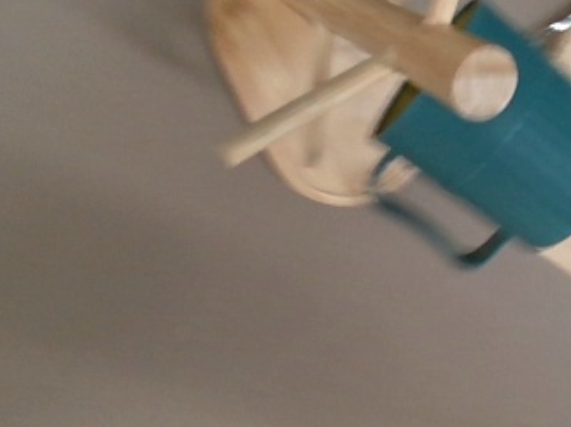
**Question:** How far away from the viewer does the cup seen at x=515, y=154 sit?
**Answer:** 0.272 metres.

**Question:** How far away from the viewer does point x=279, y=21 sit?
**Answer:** 0.475 metres.

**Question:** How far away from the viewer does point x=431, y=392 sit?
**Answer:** 0.670 metres.

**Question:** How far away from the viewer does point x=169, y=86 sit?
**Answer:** 0.487 metres.

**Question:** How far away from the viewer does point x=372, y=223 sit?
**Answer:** 0.572 metres.

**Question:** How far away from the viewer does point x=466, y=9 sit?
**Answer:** 0.275 metres.

